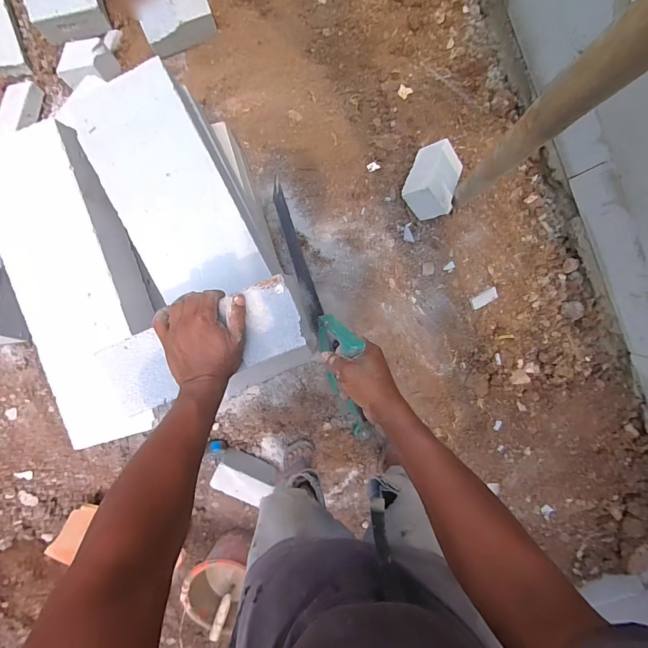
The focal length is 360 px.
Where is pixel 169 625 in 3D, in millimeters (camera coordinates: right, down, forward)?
(-665, 1299, 1553)

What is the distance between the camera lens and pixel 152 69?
652mm

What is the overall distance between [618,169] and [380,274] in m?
0.715

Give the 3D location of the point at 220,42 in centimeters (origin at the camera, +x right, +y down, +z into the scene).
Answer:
(-32.9, -89.6, 114.9)

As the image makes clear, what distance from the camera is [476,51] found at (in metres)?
1.287

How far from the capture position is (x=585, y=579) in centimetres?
136.1

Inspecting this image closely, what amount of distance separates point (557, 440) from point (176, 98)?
1570mm

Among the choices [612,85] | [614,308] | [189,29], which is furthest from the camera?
[614,308]

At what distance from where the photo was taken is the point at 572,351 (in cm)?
132.2

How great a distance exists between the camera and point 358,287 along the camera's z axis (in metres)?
1.132

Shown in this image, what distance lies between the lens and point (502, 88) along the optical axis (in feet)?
4.203

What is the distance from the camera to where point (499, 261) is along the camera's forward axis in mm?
1311

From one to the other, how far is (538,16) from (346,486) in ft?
5.346

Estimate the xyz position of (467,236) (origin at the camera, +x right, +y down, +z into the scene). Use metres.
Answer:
(0.507, -0.309, 1.278)

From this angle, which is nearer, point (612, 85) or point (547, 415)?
point (612, 85)

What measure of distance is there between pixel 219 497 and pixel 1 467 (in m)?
0.663

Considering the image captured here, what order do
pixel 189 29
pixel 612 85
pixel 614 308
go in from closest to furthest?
pixel 612 85
pixel 189 29
pixel 614 308

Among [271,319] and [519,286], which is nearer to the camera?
[271,319]

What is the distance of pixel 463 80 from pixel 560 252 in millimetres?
715

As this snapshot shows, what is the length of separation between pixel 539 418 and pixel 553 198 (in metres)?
0.803

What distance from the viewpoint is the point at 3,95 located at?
1189mm

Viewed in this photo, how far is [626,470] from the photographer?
1337mm

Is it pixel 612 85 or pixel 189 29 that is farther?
pixel 189 29
